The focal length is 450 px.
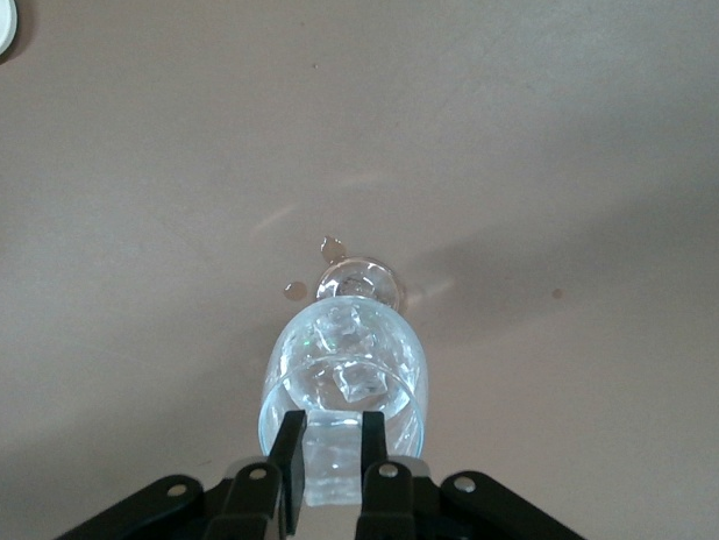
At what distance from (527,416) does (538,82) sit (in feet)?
0.878

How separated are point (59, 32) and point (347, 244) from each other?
268mm

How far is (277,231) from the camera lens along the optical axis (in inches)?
14.10

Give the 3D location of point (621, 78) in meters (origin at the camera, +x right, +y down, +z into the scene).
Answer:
(0.192, -0.140, 0.325)

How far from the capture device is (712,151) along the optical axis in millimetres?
332

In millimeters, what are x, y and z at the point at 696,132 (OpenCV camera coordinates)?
(251, -103, 330)

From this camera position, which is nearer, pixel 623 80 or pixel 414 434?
pixel 414 434

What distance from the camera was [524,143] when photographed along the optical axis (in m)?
0.337

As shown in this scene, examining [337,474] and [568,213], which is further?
[568,213]

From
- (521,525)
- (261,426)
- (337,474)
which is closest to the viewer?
(521,525)

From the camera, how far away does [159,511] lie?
100 millimetres

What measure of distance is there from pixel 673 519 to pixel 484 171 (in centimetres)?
35.2

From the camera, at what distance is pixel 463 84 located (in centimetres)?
33.1

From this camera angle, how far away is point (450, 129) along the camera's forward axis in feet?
1.108

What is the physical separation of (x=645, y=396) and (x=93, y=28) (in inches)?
20.63

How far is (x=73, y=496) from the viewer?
0.415 m

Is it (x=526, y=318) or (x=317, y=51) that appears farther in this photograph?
(x=526, y=318)

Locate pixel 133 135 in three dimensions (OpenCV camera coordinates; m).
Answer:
(-0.176, -0.104, 0.349)

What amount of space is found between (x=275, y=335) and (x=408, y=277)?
4.76 inches

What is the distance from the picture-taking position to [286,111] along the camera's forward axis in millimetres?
340

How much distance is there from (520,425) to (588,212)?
18.5 cm

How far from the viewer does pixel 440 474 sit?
15.51 inches

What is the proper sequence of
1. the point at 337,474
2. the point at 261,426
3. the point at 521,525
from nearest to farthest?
the point at 521,525, the point at 337,474, the point at 261,426
